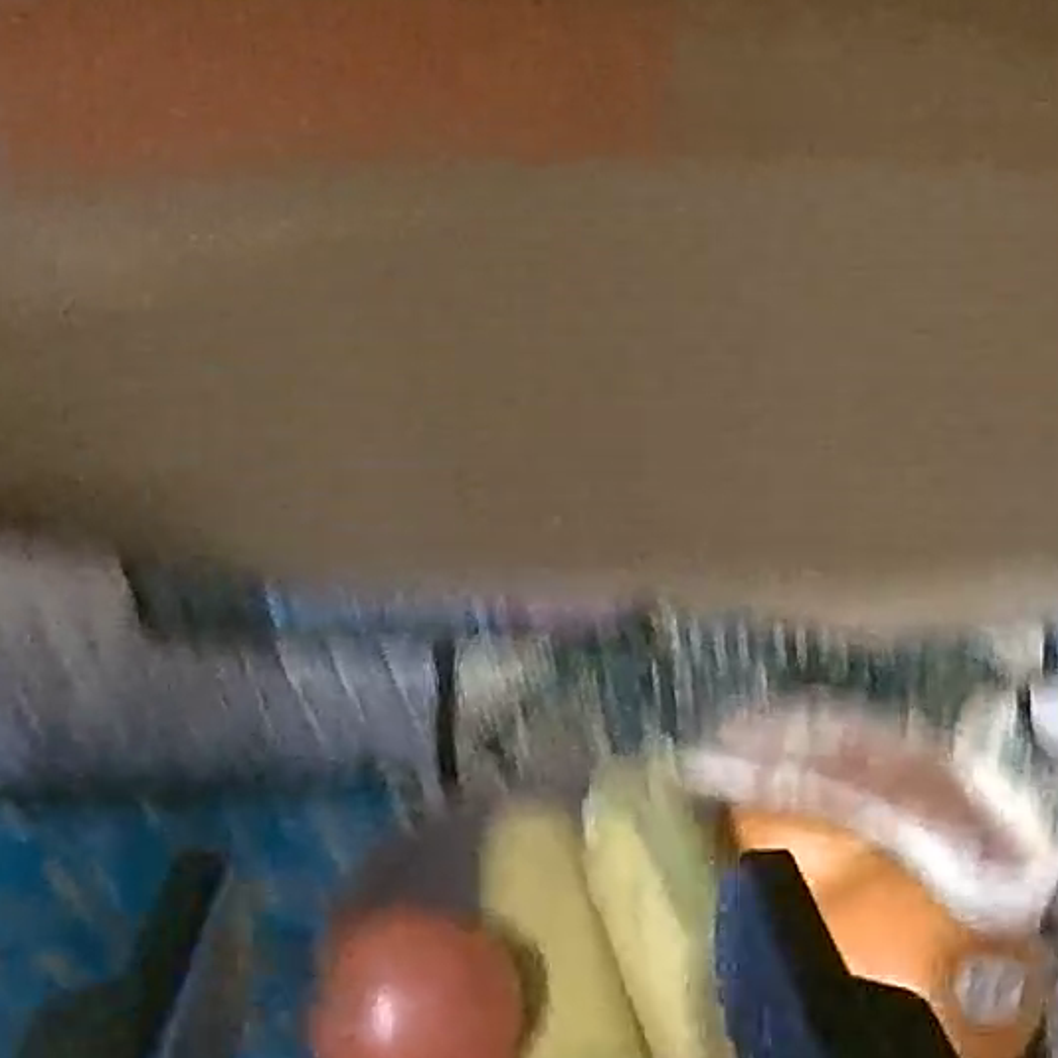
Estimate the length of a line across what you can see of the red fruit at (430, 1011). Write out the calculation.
Physical span: about 4.6 cm
Edge pixels: (311, 1011), (525, 1011)
Span in the image = 525 - 311 = 214 px
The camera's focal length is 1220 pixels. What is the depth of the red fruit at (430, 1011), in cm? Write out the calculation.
Depth = focal length * physical span / span in the image = 1220 * 4.6 / 214 = 26.2 cm
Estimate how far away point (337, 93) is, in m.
0.34
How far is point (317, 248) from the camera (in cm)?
36.1
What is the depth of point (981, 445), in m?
0.46
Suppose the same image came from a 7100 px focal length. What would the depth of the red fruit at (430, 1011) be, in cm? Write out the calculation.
Depth = focal length * physical span / span in the image = 7100 * 4.6 / 214 = 152.6 cm
